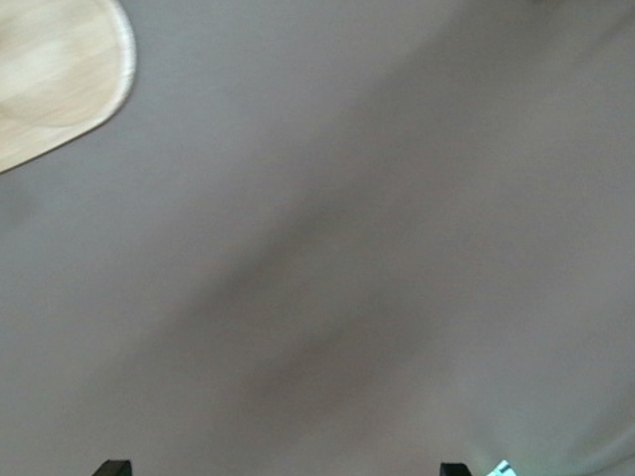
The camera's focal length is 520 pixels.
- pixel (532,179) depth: 0.553 m
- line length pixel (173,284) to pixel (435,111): 0.303 m
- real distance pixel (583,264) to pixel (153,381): 0.489 m
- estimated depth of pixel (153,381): 0.513 m
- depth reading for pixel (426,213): 0.536 m
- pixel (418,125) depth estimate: 0.513 m
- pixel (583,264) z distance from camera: 0.591 m
